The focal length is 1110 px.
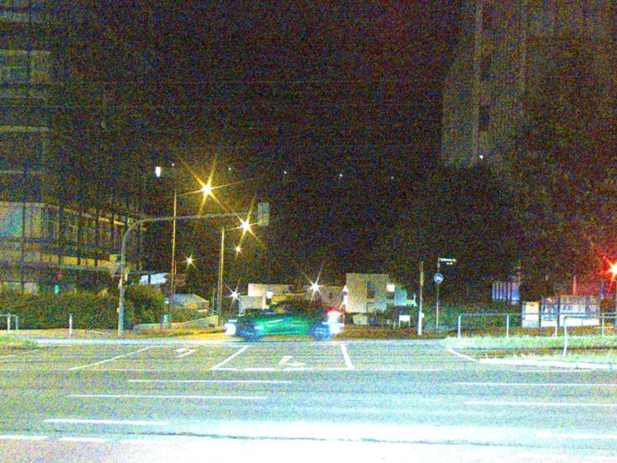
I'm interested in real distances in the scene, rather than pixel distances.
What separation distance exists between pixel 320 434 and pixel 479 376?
9.14 metres

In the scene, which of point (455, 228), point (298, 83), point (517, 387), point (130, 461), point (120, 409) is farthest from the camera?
point (455, 228)

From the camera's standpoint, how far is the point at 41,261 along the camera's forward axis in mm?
60599

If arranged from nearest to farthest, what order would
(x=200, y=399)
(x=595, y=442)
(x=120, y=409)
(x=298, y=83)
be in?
1. (x=595, y=442)
2. (x=120, y=409)
3. (x=200, y=399)
4. (x=298, y=83)

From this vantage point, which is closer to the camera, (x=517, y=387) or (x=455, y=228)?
(x=517, y=387)

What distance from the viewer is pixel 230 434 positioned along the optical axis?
12746 millimetres

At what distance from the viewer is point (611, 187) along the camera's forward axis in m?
49.8

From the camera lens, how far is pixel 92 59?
6587 centimetres

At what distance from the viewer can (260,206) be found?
53295 millimetres

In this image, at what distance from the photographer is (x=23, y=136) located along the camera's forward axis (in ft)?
200

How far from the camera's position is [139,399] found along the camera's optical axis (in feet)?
54.9

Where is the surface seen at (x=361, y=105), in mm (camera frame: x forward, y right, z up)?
(31227, 1487, 3339)

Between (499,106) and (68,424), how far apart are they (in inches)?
2371

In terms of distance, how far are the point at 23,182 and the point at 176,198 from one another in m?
10.8

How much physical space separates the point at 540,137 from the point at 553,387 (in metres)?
36.5

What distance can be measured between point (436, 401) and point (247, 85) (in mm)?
13379

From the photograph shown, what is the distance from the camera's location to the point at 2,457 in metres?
10.6

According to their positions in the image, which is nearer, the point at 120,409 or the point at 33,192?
the point at 120,409

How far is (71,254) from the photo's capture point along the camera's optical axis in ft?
215

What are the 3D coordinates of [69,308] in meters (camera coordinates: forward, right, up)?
(56.60, -11.83, -3.70)

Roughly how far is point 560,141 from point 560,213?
4046mm

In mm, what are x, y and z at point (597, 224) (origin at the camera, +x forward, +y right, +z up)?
(53856, 14190, 348)

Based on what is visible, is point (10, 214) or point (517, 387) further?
point (10, 214)
